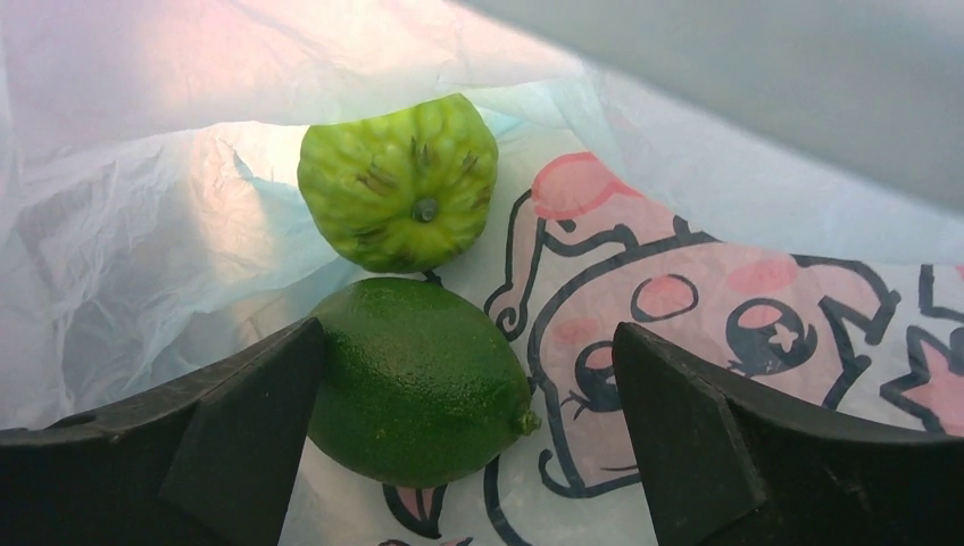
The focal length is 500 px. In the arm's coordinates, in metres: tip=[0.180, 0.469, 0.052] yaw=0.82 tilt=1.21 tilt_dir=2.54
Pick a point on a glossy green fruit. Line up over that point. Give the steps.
Glossy green fruit: pixel (396, 170)
Spot straight below the gripper: (469, 333)
Error right in the image ≈ -0.017 m
Error up in the image ≈ 0.049 m
Image right, in the arm's axes = (cos(yaw), sin(yaw)) = (cos(0.82), sin(0.82)) = (0.682, 0.731)
Image up, in the arm's axes = (-sin(yaw), cos(yaw)) = (-0.731, 0.682)
Move = error right × image right + error up × image up = -0.017 × (0.682, 0.731) + 0.049 × (-0.731, 0.682) = (-0.047, 0.021) m
Goal = tip + move = (0.180, 0.469) + (-0.047, 0.021) = (0.133, 0.490) m
Length of the move = √((-0.047)² + 0.021²) = 0.051 m
Lined up already (within 0.02 m)? 0.051 ≥ 0.02, so no
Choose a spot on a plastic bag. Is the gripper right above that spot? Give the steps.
Plastic bag: pixel (587, 239)
Spot straight below the gripper: (469, 333)
Error right in the image ≈ 0.031 m
Error up in the image ≈ 0.041 m
Image right, in the arm's axes = (cos(yaw), sin(yaw)) = (cos(0.82), sin(0.82)) = (0.682, 0.731)
Image up, in the arm's axes = (-sin(yaw), cos(yaw)) = (-0.731, 0.682)
Move = error right × image right + error up × image up = 0.031 × (0.682, 0.731) + 0.041 × (-0.731, 0.682) = (-0.009, 0.051) m
Goal = tip + move = (0.180, 0.469) + (-0.009, 0.051) = (0.171, 0.520) m
Length of the move = √((-0.009)² + 0.051²) = 0.052 m
Lined up (within 0.02 m)? 0.052 ≥ 0.02, so no
